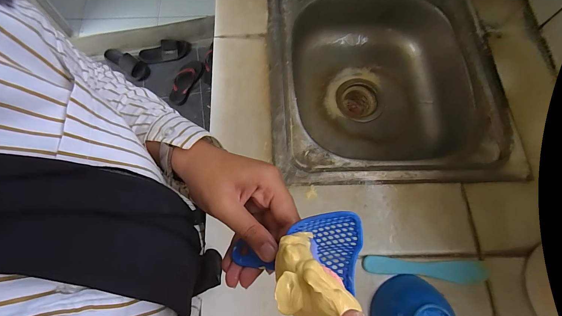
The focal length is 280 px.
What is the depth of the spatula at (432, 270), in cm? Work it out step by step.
Endpoints: (361, 266), (487, 273)
Actual size ≈ 17.7 cm
Apparent size = √((487 − 361)² + (273 − 266)²) = 126 px
Depth = focal length × actual size ÷ apparent size = 280 × 17.7 ÷ 126 = 39.3 cm
